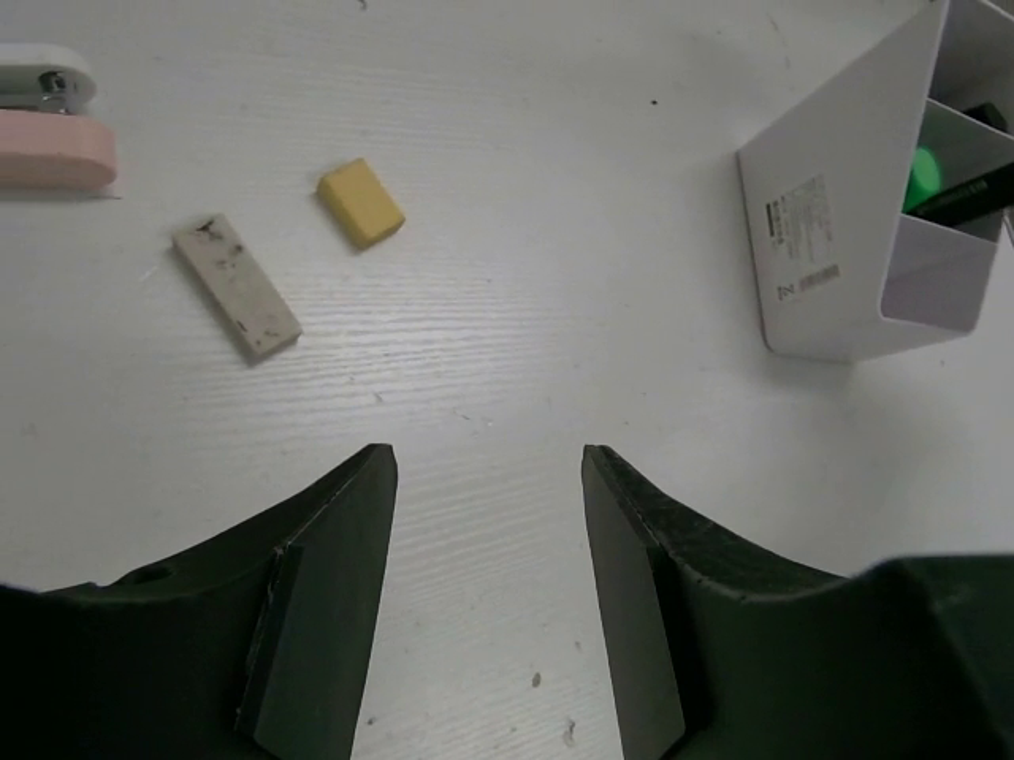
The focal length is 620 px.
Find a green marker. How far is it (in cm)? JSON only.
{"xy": [927, 178], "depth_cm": 30.1}
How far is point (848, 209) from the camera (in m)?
0.33
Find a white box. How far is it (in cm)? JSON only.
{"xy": [861, 281], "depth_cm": 31.7}
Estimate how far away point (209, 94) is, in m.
0.25
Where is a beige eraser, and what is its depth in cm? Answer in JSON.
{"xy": [350, 190], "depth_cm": 25.8}
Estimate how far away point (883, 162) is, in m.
0.31
